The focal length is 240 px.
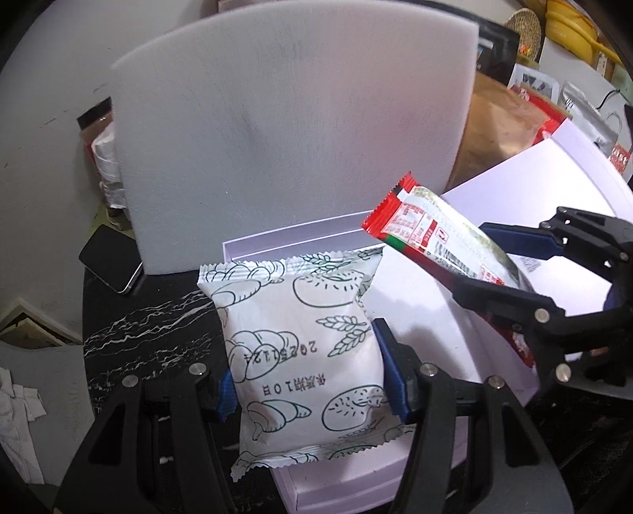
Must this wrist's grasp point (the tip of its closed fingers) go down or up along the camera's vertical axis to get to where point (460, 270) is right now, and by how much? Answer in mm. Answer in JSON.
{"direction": "up", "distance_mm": 28}

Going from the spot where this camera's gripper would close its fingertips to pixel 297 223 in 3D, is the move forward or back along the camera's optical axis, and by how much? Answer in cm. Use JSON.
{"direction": "forward", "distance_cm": 8.8}

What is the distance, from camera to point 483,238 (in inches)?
4.31

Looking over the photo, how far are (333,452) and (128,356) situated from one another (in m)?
0.229

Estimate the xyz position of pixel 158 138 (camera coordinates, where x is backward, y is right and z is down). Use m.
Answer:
(-0.162, -0.134, -0.101)

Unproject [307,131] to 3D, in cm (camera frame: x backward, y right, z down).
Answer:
(-17.2, -0.4, -9.6)

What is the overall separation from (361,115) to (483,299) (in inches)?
6.11

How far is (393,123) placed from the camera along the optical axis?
0.554 ft

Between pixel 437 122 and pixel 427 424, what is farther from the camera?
pixel 437 122

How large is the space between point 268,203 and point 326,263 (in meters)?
0.118

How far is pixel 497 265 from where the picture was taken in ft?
0.339

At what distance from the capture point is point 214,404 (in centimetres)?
6.2

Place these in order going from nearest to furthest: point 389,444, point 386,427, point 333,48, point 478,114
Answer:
point 386,427, point 333,48, point 389,444, point 478,114

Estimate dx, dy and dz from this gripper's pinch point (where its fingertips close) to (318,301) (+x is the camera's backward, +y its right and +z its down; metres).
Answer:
(0.045, 0.002, -0.018)

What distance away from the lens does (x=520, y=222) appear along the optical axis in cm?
17.7

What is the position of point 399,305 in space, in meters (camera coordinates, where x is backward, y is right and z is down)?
(-0.220, 0.083, 0.048)

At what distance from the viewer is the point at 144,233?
0.207m

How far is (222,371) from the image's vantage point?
7.8 centimetres

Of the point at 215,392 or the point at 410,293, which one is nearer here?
the point at 215,392

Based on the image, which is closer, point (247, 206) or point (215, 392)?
point (215, 392)

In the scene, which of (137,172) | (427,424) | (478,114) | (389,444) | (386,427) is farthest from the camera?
(478,114)

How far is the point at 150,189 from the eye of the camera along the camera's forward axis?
7.27 inches

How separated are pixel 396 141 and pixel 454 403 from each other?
0.623ft

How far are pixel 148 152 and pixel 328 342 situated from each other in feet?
0.703

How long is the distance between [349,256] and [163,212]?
0.185 m

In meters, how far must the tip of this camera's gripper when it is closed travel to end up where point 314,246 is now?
0.091

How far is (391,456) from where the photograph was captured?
14.5 cm
